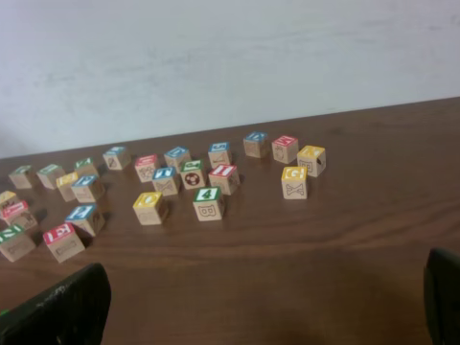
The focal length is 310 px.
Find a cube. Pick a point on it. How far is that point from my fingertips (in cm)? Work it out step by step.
Where the fingertips would meet: pixel (257, 285), depth ≈ 9.5 cm
Cube: pixel (209, 205), depth ≈ 37.7 cm
Ahead = object depth - fingertip depth = 37.7 - 9.5 = 28.2 cm
Right of the fingertips ≈ -5.9 cm
Down from the fingertips ≈ 0.7 cm
Straight-line distance = √(ahead² + right² + down²) = √(28.2² + (-5.9)² + 0.7²) = 28.8 cm
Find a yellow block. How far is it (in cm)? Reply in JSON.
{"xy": [294, 172], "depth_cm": 39.5}
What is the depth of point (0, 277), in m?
0.358
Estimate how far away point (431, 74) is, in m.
0.574
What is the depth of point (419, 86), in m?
0.585
